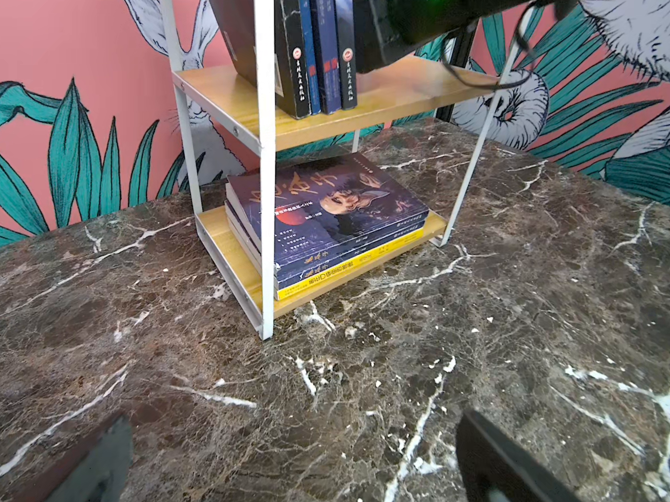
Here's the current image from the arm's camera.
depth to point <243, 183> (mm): 399
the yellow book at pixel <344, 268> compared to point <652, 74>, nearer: yellow book at pixel <344, 268>
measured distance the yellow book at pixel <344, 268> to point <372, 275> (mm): 73
